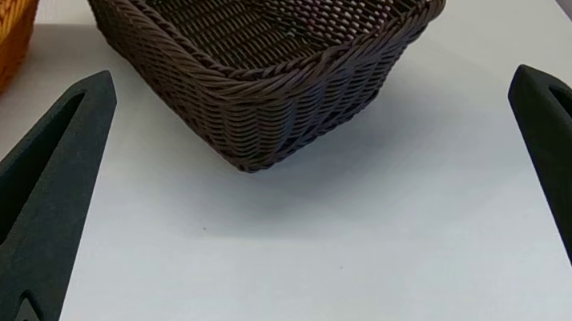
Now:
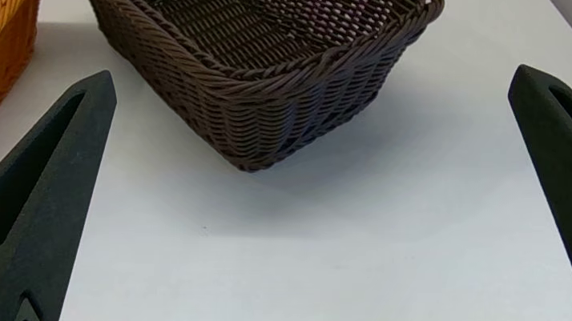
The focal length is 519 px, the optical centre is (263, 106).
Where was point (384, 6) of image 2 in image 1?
[385, 3]
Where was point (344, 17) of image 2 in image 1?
[345, 15]
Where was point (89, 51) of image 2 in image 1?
[87, 50]
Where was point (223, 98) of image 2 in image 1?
[222, 98]
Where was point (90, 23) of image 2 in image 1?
[88, 22]
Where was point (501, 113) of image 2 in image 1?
[501, 112]
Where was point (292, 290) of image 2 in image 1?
[293, 292]
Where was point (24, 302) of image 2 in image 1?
on the gripper
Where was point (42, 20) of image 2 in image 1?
[39, 20]
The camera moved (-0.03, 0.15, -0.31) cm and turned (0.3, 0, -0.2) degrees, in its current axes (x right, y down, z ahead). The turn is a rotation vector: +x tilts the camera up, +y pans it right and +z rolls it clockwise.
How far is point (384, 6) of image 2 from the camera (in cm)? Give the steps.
Same point in image 1: (385, 3)
Lens distortion: small
Corrected for the turn = (385, 3) rotated by (-0.3, 0, 0.2) degrees = (385, 6)
Disparity in x = 385 - 384 = 1 px, too small to triangulate
Depth by eye ≈ 40.0 cm
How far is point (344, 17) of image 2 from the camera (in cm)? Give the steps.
Same point in image 1: (345, 15)
Lens distortion: small
Corrected for the turn = (345, 15) rotated by (-0.3, 0, 0.2) degrees = (345, 18)
Disparity in x = 345 - 344 = 1 px, too small to triangulate
Depth by eye ≈ 43.5 cm
